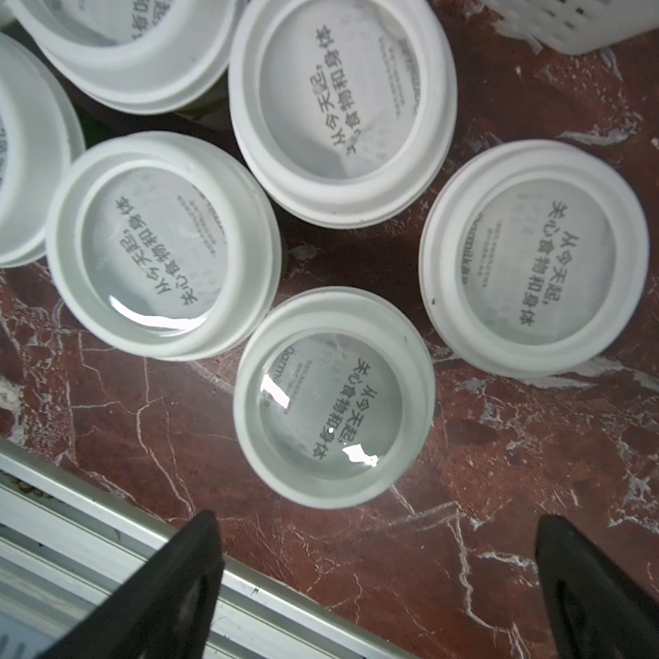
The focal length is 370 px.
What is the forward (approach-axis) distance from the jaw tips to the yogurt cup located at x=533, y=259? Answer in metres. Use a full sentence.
The forward offset of the yogurt cup located at x=533, y=259 from the gripper's fingertips along the tool axis is 0.059 m.
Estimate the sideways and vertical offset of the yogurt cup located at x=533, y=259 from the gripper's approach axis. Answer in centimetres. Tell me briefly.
Move 5.2 cm right and 5.0 cm up.
